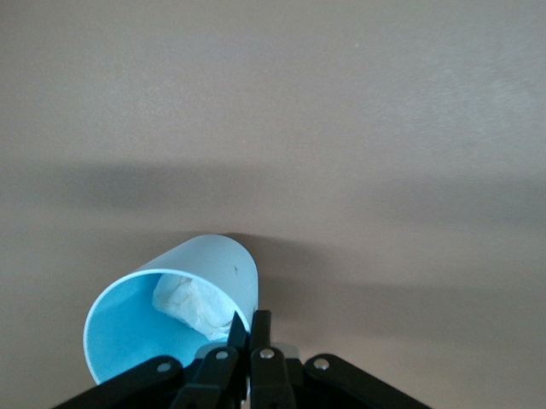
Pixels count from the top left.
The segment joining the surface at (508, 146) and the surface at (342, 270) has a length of 0.124 m.
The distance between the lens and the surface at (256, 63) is 0.199 m.
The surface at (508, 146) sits 0.193 m from the camera.
